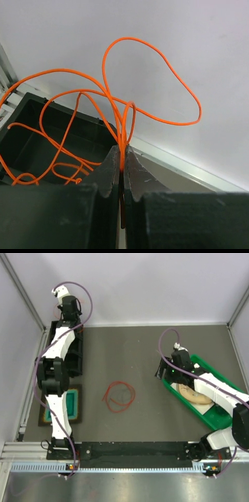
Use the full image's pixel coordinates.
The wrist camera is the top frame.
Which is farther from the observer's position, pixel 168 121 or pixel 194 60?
pixel 168 121

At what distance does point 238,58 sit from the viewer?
0.188 m

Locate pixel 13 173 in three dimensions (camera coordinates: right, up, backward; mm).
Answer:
(-158, -69, -283)

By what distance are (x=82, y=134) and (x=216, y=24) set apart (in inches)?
10.25

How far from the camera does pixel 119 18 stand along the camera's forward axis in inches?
8.10

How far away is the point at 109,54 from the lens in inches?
9.96

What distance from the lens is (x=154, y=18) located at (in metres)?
0.190

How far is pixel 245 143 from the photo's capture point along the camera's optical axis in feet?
0.927

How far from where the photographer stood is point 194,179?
379 mm

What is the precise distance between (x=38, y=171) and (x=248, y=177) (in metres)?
0.360

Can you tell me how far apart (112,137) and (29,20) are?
20.0cm

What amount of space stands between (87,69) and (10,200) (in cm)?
28.4

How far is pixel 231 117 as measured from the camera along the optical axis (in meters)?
0.253

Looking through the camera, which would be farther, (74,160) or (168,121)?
(74,160)

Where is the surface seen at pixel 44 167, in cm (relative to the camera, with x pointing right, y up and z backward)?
(-13.6, -7.4, -34.1)

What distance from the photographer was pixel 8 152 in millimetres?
305

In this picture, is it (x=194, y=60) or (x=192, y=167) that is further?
(x=192, y=167)
